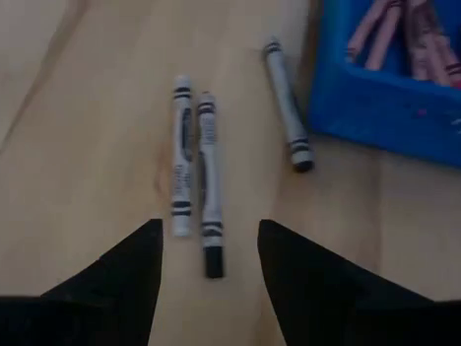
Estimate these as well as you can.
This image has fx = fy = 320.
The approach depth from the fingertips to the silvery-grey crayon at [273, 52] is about 9 centimeters.
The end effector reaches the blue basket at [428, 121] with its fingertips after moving 8 centimeters right, 3 centimeters up and 3 centimeters forward.
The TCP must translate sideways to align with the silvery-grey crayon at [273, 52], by 4 centimeters right.
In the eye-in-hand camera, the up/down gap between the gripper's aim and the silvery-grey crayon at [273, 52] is 6 centimeters up.
